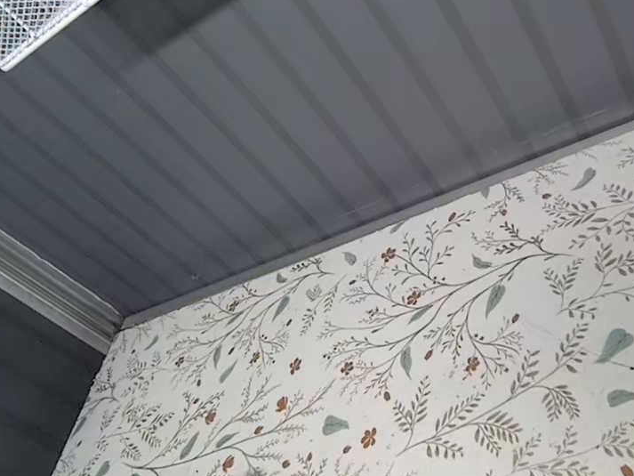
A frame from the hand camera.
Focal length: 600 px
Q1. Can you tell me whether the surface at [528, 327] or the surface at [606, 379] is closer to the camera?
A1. the surface at [606, 379]

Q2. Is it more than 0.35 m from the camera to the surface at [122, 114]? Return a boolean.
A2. true

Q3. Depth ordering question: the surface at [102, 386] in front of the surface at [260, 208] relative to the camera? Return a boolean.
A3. false

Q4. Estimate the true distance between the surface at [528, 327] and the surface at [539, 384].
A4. approx. 0.050 m

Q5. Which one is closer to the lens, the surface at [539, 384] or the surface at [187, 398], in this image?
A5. the surface at [539, 384]

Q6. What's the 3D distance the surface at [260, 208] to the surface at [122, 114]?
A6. approx. 0.183 m

